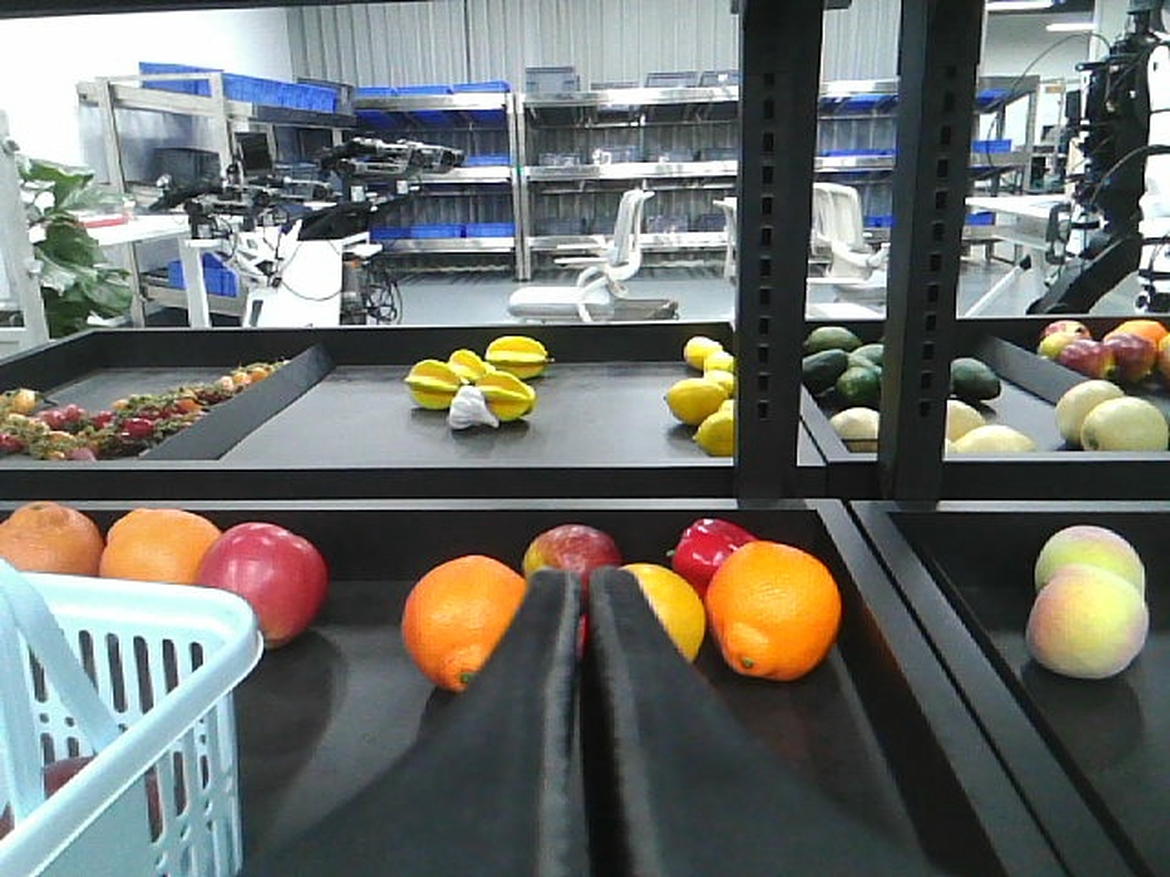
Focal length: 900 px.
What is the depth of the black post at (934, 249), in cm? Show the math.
Actual span ~ 5.6 cm
Endpoints: (890, 246), (961, 251)
Span in the image = sqrt((961 - 890)**2 + (251 - 246)**2) = 71 px
Distance from the camera = focal length * actual span / span in the image = 900 * 5.6 / 71 = 71.0 cm
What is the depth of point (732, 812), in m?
0.066
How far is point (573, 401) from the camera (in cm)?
133.9
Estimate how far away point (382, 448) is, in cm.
115.3
